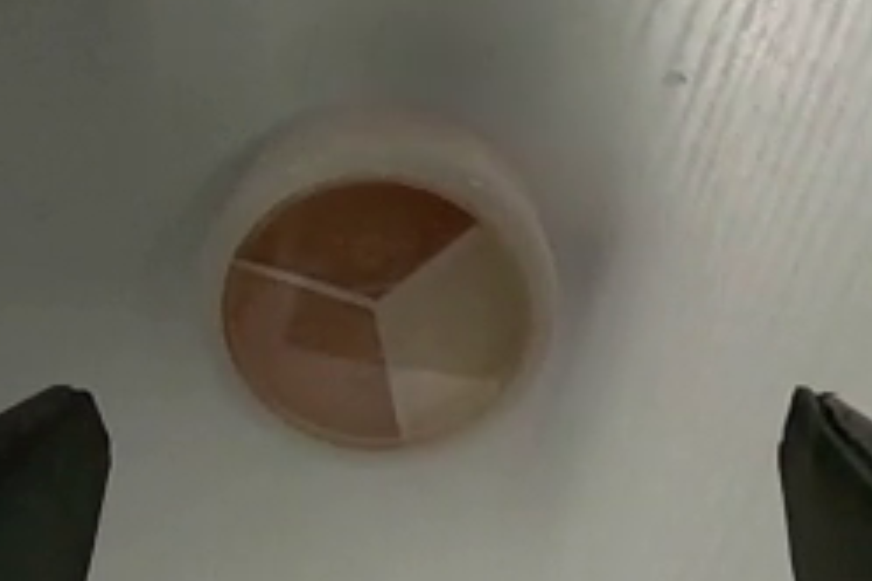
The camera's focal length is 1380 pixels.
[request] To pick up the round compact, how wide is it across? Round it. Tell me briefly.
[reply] About 5 cm across.
